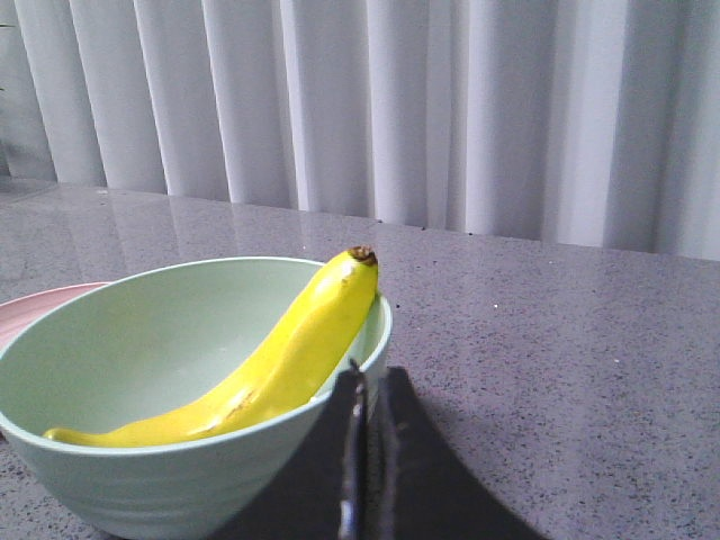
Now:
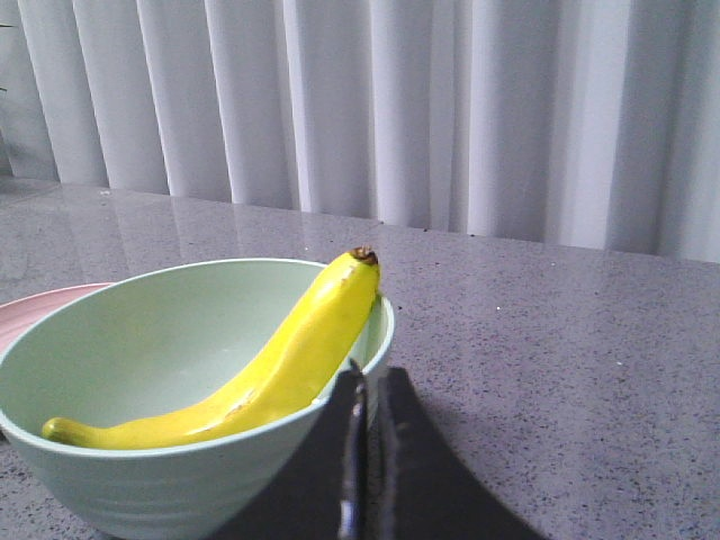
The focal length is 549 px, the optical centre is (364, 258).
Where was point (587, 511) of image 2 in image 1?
[585, 507]
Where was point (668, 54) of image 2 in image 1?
[665, 52]
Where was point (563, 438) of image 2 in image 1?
[560, 435]
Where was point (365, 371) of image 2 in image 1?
[362, 368]
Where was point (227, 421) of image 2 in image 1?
[227, 421]
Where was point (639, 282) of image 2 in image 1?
[636, 280]
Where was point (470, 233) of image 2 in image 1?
[468, 231]
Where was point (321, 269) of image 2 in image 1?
[319, 267]
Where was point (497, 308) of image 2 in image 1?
[495, 306]
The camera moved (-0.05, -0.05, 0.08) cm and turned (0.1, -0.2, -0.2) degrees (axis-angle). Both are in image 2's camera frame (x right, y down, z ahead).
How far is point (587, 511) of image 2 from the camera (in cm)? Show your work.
Match in image 1: (585, 507)
Lens distortion: small
With the camera's turn undone = (585, 507) rotated by (-0.1, 0.2, 0.2) degrees = (587, 509)
Disparity in y = 509 - 511 = -2 px, too small to triangulate
Estimated depth: about 28.7 cm
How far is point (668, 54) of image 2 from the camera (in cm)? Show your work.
Match in image 1: (665, 52)
Lens distortion: small
With the camera's turn undone = (665, 52) rotated by (-0.1, 0.2, 0.2) degrees = (668, 54)
Disparity in x = 668 - 668 = 0 px, too small to triangulate
Estimated depth: about 55.3 cm
